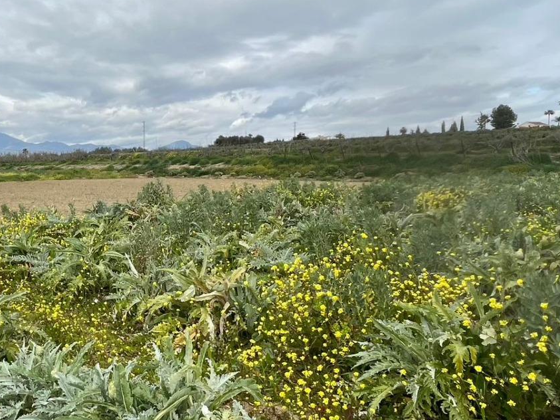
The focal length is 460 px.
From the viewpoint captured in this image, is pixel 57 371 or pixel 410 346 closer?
pixel 57 371

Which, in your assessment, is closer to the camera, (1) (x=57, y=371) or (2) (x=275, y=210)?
(1) (x=57, y=371)

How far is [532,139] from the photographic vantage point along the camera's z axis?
442 inches

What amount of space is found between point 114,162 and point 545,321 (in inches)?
2365

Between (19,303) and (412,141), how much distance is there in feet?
18.3

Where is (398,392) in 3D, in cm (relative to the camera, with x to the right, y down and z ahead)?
(87, 147, 411)

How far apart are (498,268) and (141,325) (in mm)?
3861

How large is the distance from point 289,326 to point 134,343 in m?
1.78

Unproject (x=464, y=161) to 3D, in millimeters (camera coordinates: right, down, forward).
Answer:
(1869, -528, 5738)

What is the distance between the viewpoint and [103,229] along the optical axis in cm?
852

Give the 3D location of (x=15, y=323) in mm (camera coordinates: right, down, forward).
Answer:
(-2804, 1218, 4365)

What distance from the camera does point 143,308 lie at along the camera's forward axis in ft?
17.5

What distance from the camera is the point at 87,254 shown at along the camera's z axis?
7.02 meters

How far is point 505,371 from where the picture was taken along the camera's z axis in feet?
12.7

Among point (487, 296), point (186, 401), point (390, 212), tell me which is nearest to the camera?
point (186, 401)

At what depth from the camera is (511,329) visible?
3874 millimetres

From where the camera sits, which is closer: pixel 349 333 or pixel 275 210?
pixel 349 333

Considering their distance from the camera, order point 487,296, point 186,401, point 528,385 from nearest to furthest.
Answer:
point 186,401, point 528,385, point 487,296

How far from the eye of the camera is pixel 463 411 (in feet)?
11.8

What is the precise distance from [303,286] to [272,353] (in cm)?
101

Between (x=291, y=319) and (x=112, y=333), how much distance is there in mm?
2150

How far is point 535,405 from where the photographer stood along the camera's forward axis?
3.70 m

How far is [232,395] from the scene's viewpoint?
2841mm
